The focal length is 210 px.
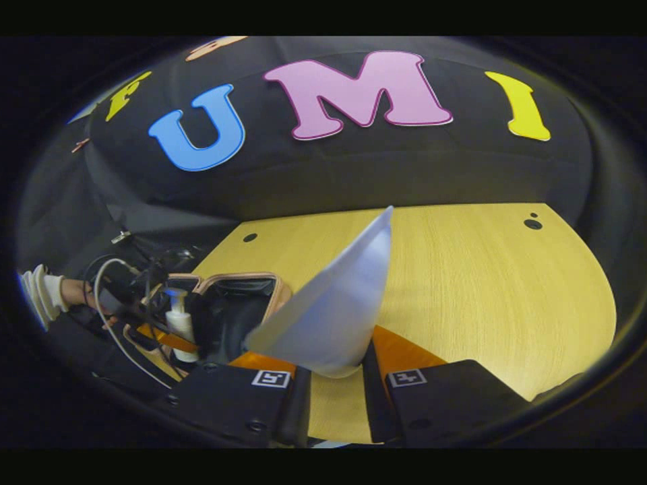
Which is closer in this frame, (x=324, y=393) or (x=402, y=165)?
(x=324, y=393)

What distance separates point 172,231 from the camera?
0.651m

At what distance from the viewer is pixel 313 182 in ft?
1.860

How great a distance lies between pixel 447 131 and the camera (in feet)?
1.132

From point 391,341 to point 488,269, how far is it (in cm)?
33.9

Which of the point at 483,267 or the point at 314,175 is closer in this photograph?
the point at 483,267

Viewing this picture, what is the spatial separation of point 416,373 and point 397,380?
0.035 feet

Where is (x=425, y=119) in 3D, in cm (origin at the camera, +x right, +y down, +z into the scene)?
(23.5, -34.4, 34.0)

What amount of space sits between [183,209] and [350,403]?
2.727ft

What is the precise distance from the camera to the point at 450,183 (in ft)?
1.512

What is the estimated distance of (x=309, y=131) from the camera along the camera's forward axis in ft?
1.417

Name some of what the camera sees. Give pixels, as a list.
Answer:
- white tapered tube (337, 303)

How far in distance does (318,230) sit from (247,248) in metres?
0.243

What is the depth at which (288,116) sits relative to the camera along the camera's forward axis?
404 mm

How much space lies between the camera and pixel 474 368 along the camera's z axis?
0.173 ft

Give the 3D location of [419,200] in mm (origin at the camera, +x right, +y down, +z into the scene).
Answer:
(276, -145, 534)

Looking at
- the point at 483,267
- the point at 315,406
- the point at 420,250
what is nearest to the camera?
the point at 315,406

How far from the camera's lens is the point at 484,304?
24.1cm
